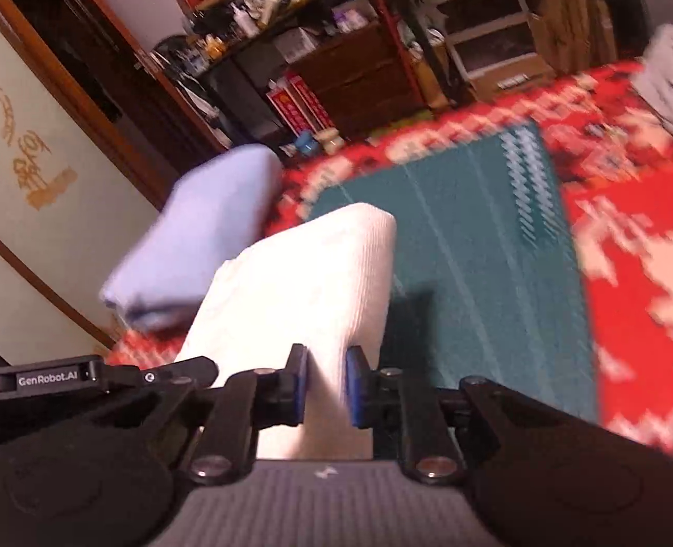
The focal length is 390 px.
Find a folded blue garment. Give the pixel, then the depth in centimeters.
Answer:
(204, 243), 43.7 centimeters

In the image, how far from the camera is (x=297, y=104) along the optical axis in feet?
6.204

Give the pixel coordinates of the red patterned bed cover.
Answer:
(661,253)

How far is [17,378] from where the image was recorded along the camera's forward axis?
0.136m

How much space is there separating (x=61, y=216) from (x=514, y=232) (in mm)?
1596

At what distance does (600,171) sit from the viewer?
0.856ft

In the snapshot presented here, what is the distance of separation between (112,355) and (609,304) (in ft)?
2.066

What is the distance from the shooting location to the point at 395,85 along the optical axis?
155.8 cm

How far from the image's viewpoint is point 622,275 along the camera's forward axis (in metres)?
0.200

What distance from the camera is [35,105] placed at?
115.2 centimetres

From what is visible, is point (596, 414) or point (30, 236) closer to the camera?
point (596, 414)

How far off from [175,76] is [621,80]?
1959mm

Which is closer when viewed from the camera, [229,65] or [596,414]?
[596,414]

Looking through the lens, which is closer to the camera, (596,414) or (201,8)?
(596,414)

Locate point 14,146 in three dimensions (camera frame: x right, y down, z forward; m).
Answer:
(-1.289, -0.500, 1.078)

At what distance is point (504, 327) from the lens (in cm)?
23.2

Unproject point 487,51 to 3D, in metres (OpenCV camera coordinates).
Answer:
(0.715, -1.022, 1.479)

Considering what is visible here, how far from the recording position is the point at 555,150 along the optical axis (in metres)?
0.308

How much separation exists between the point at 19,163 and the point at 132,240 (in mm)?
633
